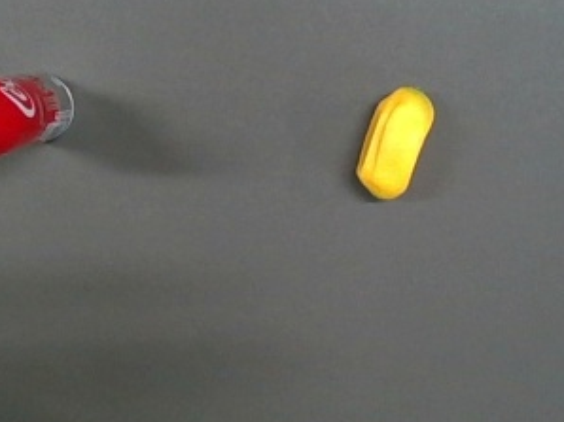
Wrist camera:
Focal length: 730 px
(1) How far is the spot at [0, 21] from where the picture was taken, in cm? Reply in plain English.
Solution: Around 54.7 centimeters.
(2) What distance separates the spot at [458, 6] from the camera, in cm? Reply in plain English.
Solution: Estimated at 54.4 centimeters.
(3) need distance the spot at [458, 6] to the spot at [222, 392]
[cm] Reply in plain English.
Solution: Around 35.9 centimeters.
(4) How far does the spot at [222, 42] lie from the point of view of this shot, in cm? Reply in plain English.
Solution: Maybe 55.0 centimeters.
